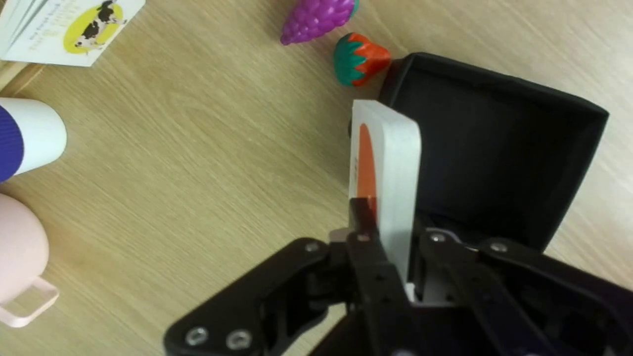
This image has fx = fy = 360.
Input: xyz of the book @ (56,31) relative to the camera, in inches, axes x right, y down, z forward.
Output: (-7.8, -4.5, 10.9)
